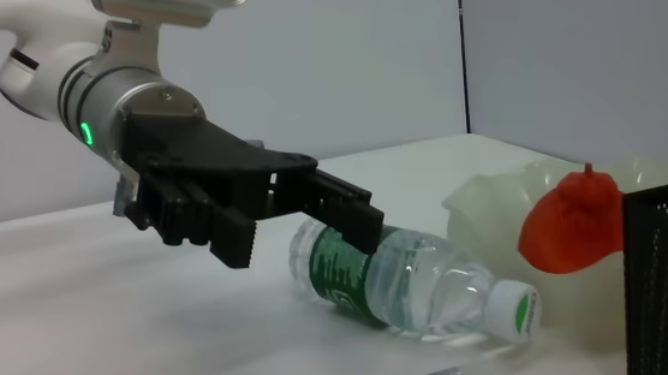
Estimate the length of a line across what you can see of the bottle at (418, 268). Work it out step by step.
Real size ≈ 5.9 cm
Edges: (403, 330), (427, 234)
Size in the image = √((427 − 403)² + (330 − 234)²) = 99 px
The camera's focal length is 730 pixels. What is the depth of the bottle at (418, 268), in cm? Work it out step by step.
Distance = focal length × real size ÷ size in the image = 730 × 5.9 ÷ 99 = 43.5 cm
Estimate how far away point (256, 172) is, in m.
0.334
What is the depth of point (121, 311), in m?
0.528
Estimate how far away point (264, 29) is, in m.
0.878
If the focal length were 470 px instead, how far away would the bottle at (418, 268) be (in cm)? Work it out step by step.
Distance = focal length × real size ÷ size in the image = 470 × 5.9 ÷ 99 = 28.0 cm
